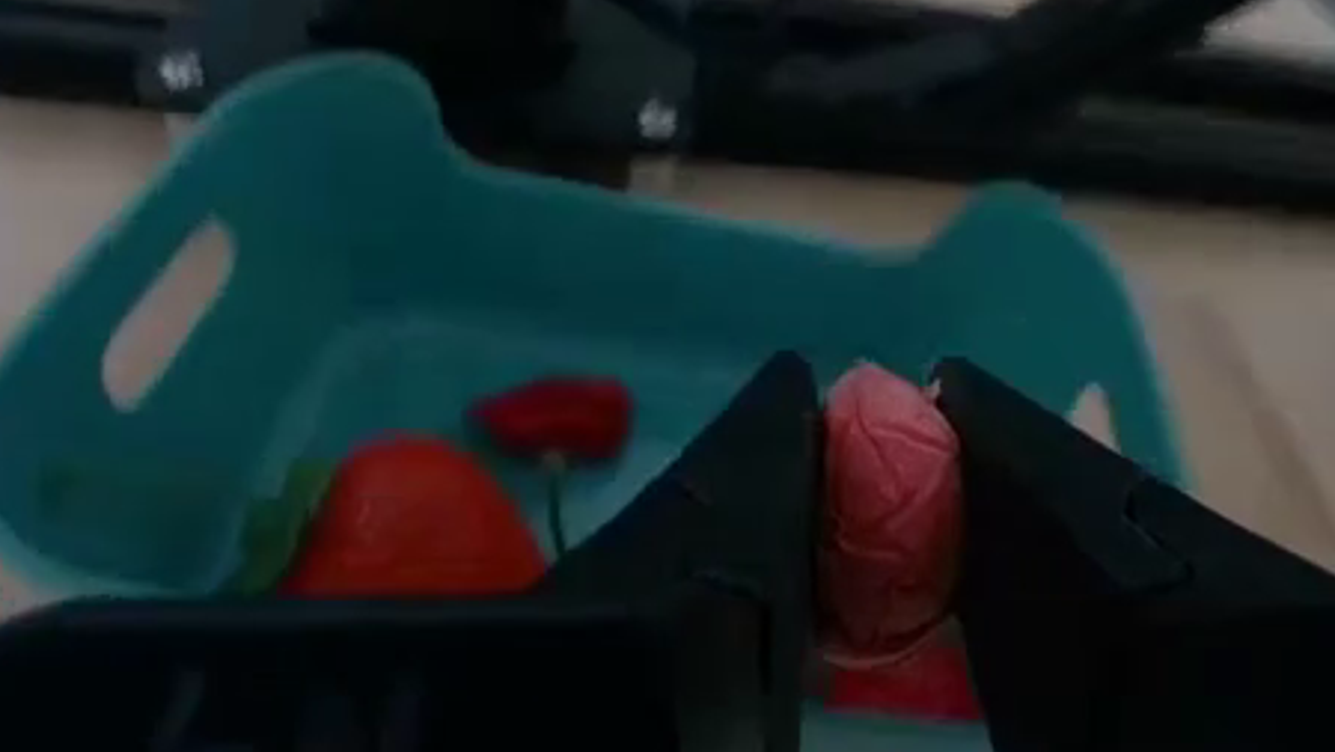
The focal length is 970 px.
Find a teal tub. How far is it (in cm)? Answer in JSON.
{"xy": [272, 292], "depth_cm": 17.2}
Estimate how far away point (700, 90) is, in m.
0.262
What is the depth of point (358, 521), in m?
0.136
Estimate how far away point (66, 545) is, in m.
0.116
